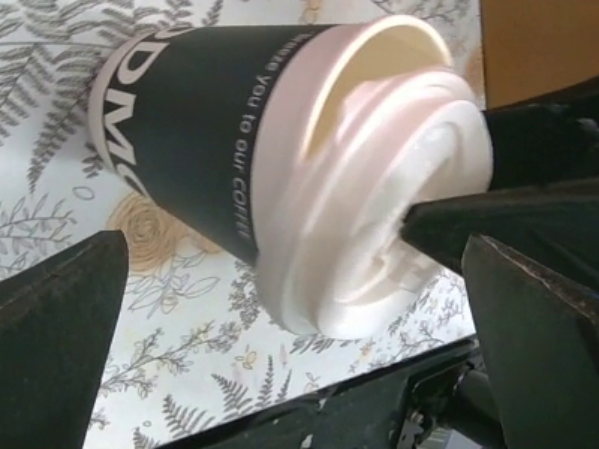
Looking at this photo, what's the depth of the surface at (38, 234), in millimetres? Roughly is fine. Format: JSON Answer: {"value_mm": 213}
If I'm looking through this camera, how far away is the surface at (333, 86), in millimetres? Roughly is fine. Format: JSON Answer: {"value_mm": 139}
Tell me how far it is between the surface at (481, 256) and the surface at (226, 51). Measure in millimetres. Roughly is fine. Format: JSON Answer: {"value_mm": 88}
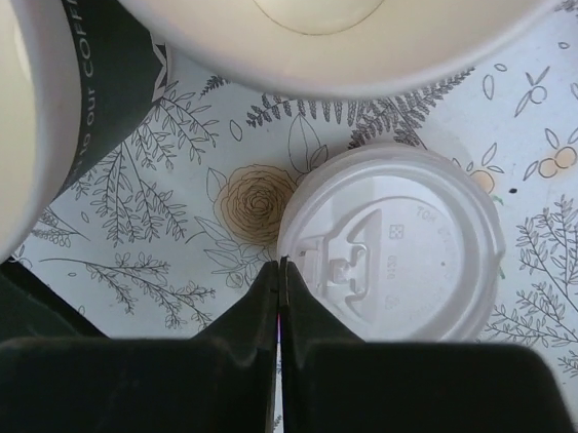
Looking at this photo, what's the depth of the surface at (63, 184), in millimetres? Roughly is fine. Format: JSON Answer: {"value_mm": 83}
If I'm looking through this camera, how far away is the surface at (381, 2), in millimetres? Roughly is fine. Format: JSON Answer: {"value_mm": 152}
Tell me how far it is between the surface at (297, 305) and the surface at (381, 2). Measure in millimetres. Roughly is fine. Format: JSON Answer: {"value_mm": 120}
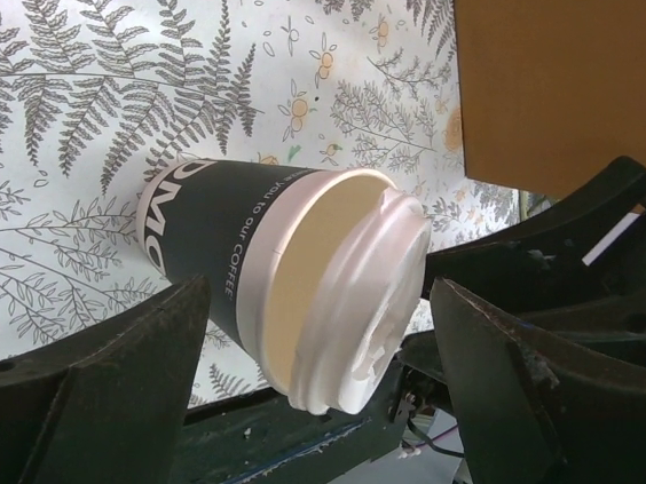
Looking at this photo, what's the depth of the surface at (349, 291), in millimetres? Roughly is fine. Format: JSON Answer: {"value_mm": 132}
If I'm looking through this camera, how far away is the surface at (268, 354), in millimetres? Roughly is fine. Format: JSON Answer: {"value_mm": 139}
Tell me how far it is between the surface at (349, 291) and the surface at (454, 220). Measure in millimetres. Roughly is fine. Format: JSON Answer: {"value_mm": 379}
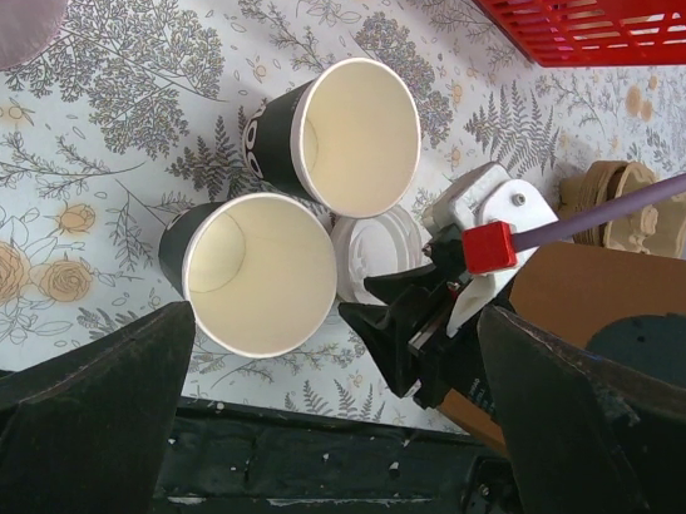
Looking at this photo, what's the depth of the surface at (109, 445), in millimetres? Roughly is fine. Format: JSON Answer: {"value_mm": 97}
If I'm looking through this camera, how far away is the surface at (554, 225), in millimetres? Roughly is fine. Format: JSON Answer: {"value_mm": 193}
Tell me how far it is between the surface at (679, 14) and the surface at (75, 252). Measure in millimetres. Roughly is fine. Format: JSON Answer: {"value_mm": 454}
